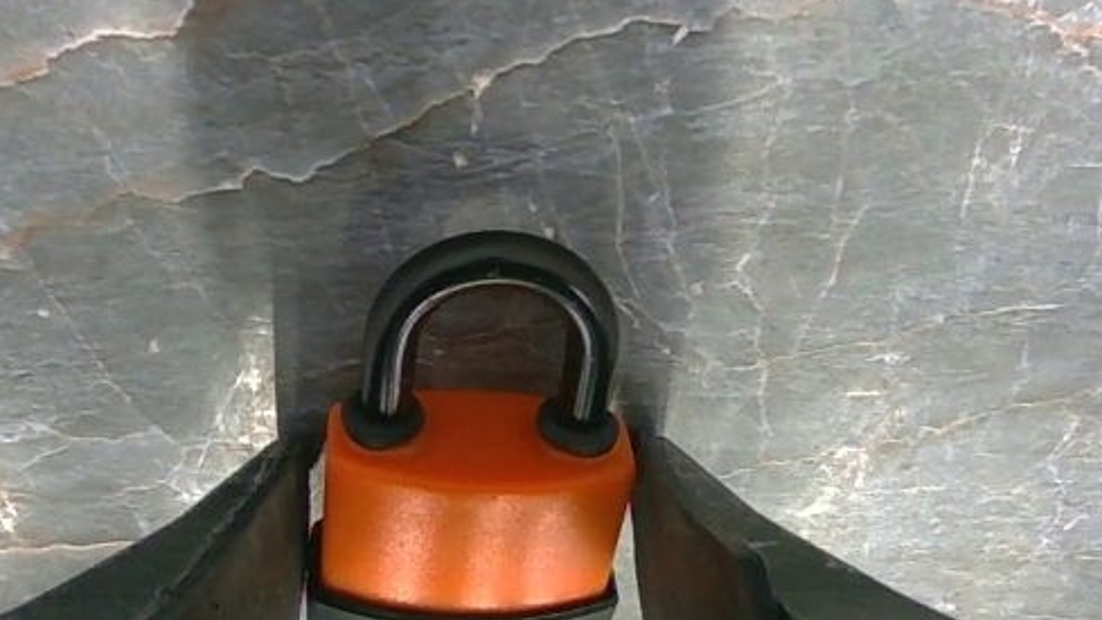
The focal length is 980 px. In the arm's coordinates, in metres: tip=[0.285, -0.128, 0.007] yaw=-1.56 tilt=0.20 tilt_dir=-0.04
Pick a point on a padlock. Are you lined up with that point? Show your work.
Padlock: pixel (478, 479)
Where the gripper would land: (471, 458)
Offset right in the image ≈ 0.001 m
Offset up in the image ≈ 0.014 m (as if seen from straight overhead; perspective puts the point's pixel below the landing spot)
Image right, in the arm's axes = (cos(yaw), sin(yaw)) = (cos(-1.56), sin(-1.56)) = (0.011, -1.000)
Image up, in the arm's axes = (-sin(yaw), cos(yaw)) = (1.000, 0.011)
Move = offset right × image right + offset up × image up = 0.001 × (0.011, -1.000) + 0.014 × (1.000, 0.011) = (0.014, -0.001) m
Goal = tip + move = (0.285, -0.128) + (0.014, -0.001) = (0.299, -0.129) m
Distance to move = √(0.014² + (-0.001)²) = 0.014 m
Lined up (within 0.02 m)? 0.014 < 0.02, so yes
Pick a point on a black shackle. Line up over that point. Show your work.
Black shackle: pixel (485, 260)
Where the gripper would land: (471, 458)
Offset right in the image ≈ 0.002 m
Offset up in the image ≈ 0.041 m
Image right, in the arm's axes = (cos(yaw), sin(yaw)) = (cos(-1.56), sin(-1.56)) = (0.011, -1.000)
Image up, in the arm's axes = (-sin(yaw), cos(yaw)) = (1.000, 0.011)
Move = offset right × image right + offset up × image up = 0.002 × (0.011, -1.000) + 0.041 × (1.000, 0.011) = (0.041, -0.002) m
Goal = tip + move = (0.285, -0.128) + (0.041, -0.002) = (0.326, -0.130) m
Distance to move = √(0.041² + (-0.002)²) = 0.041 m
Lined up already (within 0.02 m)? 0.041 ≥ 0.02, so no
